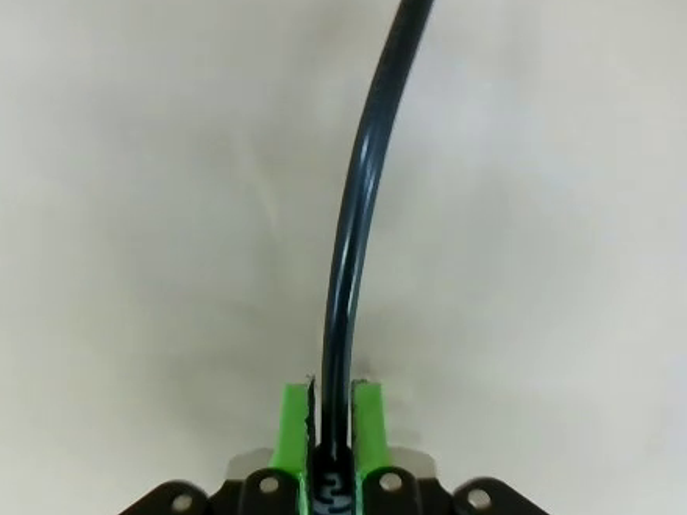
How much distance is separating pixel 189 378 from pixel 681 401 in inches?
7.06

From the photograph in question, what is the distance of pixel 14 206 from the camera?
149mm

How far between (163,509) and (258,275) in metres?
0.078

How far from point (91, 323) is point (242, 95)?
0.276 feet

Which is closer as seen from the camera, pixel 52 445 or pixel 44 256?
pixel 44 256

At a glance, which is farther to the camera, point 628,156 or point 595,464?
point 595,464

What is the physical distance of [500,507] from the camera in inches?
3.68

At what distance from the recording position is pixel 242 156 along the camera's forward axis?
0.148 m

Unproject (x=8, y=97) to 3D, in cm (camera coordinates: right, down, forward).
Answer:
(-9.5, -4.6, 13.7)

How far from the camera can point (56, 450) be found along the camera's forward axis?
18.0 centimetres

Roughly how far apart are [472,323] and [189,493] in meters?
0.101

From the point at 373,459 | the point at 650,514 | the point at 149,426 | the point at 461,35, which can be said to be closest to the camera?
the point at 373,459

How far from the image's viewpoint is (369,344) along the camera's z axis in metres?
0.169

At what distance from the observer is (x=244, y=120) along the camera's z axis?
0.473 ft

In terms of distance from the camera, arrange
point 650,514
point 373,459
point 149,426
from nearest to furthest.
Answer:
point 373,459
point 149,426
point 650,514

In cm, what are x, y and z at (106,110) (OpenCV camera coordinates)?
(-6.4, -4.0, 14.1)

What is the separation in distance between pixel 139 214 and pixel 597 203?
13.3cm

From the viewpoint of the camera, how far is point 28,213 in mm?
150

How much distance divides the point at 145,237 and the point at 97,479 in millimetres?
100

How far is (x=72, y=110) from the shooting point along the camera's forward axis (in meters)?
0.140

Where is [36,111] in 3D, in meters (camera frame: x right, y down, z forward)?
(-0.086, -0.042, 0.140)

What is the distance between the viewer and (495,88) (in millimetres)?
144

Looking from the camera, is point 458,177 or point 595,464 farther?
point 595,464
